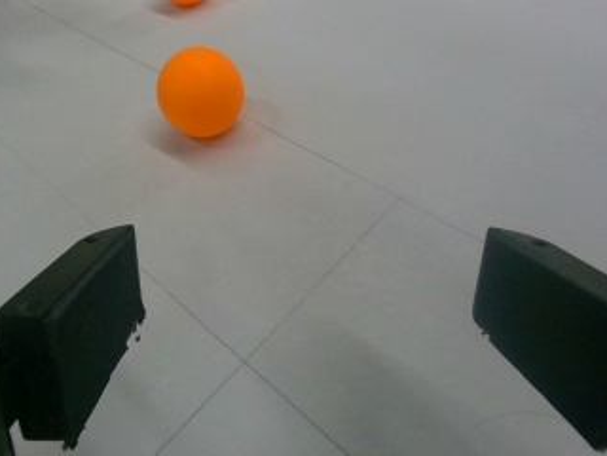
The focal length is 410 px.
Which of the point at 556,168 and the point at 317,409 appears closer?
the point at 317,409

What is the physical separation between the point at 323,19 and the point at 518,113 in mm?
140

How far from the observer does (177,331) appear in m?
0.14

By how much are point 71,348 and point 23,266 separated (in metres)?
0.12

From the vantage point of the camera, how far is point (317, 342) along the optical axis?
0.446 feet

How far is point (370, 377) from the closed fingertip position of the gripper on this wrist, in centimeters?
4.8

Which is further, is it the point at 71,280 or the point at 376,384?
the point at 376,384

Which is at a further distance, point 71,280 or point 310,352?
point 310,352

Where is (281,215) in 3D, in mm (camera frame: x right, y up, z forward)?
(-9, 5, 170)

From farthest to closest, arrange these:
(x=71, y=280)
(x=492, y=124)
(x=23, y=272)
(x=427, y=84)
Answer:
1. (x=427, y=84)
2. (x=492, y=124)
3. (x=23, y=272)
4. (x=71, y=280)

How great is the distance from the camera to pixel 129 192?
17.7 centimetres

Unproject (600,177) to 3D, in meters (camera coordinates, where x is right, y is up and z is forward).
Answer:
(0.125, 0.021, 0.185)

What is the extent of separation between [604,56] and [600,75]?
21 millimetres

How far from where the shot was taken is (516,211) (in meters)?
0.17

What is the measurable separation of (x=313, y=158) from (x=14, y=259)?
132 mm

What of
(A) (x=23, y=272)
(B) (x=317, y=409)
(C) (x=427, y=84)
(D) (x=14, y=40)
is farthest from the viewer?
(D) (x=14, y=40)

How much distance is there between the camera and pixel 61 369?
57 mm

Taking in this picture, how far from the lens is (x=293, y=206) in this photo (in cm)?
17.3

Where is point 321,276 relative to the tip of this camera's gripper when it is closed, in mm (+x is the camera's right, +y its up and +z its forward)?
(7, -11, 39)

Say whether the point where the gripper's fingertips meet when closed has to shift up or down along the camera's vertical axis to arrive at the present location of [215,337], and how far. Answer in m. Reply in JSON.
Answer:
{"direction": "down", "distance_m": 0.030}

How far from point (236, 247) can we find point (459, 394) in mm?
90

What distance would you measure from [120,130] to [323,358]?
153 mm

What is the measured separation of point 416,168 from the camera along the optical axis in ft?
0.62

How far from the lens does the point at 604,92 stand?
224 mm

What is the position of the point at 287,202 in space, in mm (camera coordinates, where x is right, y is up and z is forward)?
(-7, 11, 174)

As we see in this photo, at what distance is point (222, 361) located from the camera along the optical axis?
5.15 inches

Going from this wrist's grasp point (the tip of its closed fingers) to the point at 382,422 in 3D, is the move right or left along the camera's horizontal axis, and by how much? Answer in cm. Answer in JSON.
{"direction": "right", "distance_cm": 2.3}
